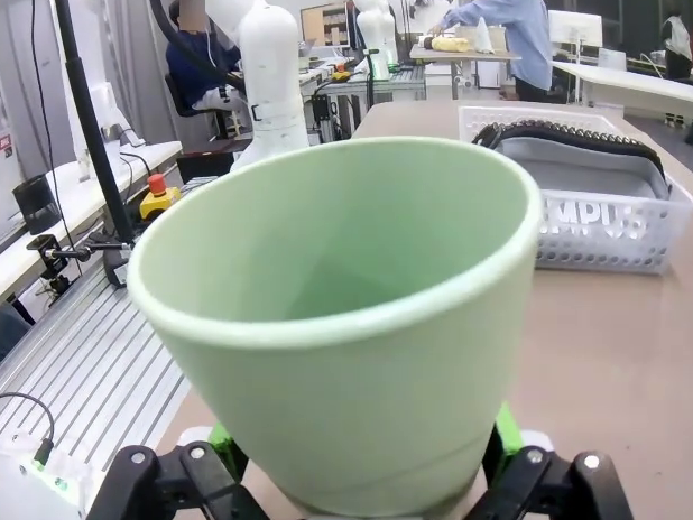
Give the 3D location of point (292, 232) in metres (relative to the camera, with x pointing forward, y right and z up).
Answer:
(0.116, -0.016, 0.008)

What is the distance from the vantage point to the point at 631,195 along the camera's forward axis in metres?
0.294

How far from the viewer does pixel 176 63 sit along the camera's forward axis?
92.36 inches

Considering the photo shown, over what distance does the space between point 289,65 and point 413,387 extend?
2.497 feet

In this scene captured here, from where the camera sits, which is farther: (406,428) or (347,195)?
(347,195)

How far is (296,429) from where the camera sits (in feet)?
0.209

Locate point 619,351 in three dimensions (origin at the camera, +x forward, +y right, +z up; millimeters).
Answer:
(229, 187, -62)

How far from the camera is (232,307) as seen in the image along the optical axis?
0.104m

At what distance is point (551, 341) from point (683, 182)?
440mm

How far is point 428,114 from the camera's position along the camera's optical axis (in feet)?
2.594

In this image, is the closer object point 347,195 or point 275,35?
point 347,195

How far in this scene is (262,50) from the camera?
0.657 metres

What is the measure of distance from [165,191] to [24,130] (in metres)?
2.477

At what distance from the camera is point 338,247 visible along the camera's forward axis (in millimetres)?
123

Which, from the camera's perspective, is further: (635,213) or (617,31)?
(617,31)

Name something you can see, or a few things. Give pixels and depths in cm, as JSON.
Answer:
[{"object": "cup", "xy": [342, 325], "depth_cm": 5.1}]

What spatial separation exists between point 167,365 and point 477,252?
0.465 meters

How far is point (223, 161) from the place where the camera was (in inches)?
82.91
